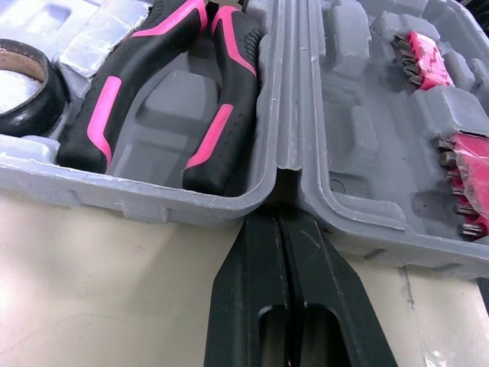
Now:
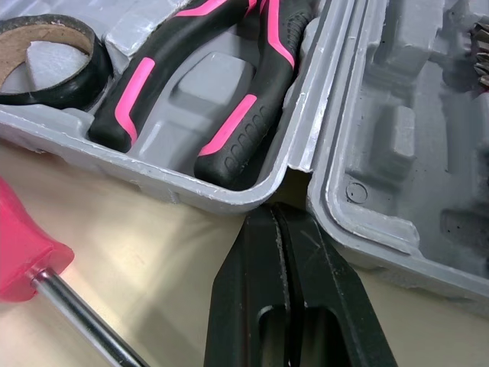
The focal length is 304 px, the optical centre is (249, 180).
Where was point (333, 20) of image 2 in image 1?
[284, 35]
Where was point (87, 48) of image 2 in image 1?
[35, 73]
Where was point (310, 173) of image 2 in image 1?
[299, 171]
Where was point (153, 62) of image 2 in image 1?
[119, 80]
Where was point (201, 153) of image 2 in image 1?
[188, 165]
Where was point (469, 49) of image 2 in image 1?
[394, 56]
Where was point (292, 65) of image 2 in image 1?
[255, 76]
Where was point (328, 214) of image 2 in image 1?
[327, 205]
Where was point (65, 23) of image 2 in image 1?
[7, 47]
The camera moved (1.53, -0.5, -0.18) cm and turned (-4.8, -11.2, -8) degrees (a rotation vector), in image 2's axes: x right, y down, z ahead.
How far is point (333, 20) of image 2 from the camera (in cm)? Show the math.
Match in image 1: (284, 35)
Lens distortion: small
With the camera's turn undone = (284, 35) rotated by (4.8, 11.2, 8) degrees = (374, 5)
Disparity in x = 374 - 333 = 41 px
Pixels from centre = 374 - 249 = 125 px
Depth = (focal length * move right - pixels from centre * move ahead) / disparity = (304 * 1.53 - 125 * (-0.18)) / 41 = (465.12 - (-22.5)) / 41 = 487.62 / 41 = 11.9 cm
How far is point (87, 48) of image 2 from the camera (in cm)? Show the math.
Match in image 1: (35, 73)
Lens distortion: small
With the camera's turn undone = (35, 73) rotated by (4.8, 11.2, 8) degrees = (125, 33)
Disparity in x = 125 - 87 = 38 px
Pixels from centre = 125 - 249 = -124 px
Depth = (focal length * move right - pixels from centre * move ahead) / disparity = (304 * 1.53 - (-124) * (-0.18)) / 38 = (465.12 - 22.32) / 38 = 442.8 / 38 = 11.7 cm
